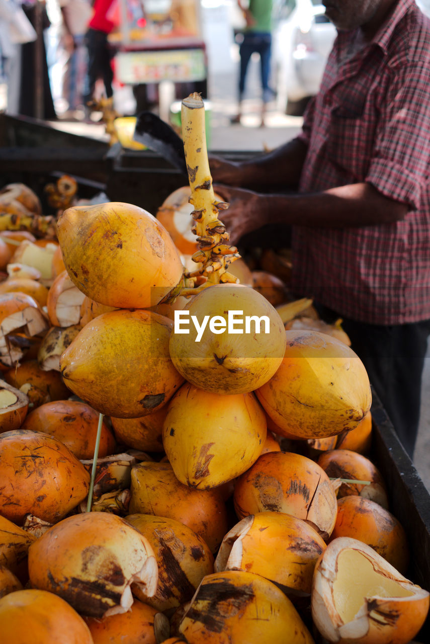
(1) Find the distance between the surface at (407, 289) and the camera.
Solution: 2.09 metres.
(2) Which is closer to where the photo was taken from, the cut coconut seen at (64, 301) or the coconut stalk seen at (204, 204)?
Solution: The coconut stalk.
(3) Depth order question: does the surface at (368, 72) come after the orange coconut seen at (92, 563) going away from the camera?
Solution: Yep.
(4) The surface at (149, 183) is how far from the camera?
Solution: 2.29 metres.
